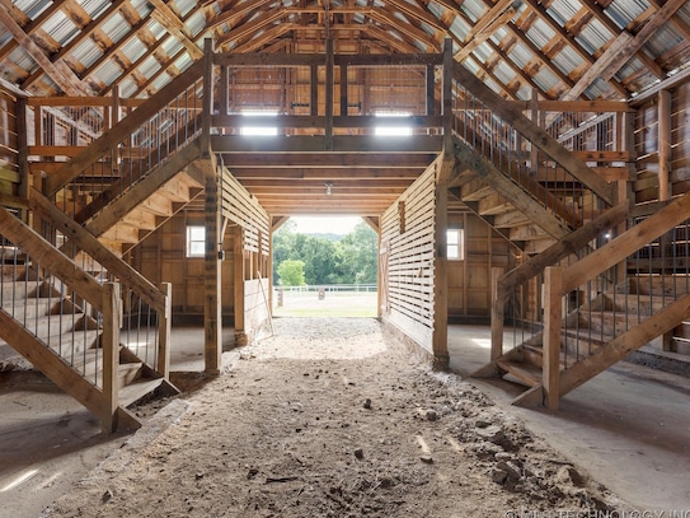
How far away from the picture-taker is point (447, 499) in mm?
2300

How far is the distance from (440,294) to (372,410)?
85.0 inches

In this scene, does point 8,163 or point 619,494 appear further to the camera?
point 8,163

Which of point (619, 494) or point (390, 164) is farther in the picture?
point (390, 164)

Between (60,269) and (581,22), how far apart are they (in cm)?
905

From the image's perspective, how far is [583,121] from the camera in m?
8.55

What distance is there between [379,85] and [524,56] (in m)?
4.36

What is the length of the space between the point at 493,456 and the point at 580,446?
2.02 ft

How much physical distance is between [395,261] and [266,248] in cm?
396

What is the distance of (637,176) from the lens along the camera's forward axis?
725 centimetres

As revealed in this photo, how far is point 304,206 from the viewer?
9741mm

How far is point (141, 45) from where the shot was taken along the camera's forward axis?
8497 millimetres

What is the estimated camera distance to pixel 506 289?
486 cm

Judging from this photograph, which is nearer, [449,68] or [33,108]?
[449,68]

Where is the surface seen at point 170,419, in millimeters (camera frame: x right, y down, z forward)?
(-1644, 1508, 3386)

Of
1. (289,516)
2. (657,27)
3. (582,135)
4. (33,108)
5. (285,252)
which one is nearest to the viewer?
(289,516)

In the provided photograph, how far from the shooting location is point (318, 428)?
11.2 ft

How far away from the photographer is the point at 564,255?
4888mm

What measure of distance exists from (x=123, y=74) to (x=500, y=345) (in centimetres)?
964

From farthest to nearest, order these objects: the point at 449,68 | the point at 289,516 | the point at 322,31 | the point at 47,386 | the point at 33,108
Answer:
the point at 322,31 > the point at 33,108 > the point at 449,68 > the point at 47,386 > the point at 289,516

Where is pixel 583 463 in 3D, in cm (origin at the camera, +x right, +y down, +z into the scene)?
(156, 134, 247)

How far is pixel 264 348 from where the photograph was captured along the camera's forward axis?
717 centimetres

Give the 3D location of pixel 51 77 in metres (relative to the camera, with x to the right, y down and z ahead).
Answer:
(-5.63, -3.48, 6.82)
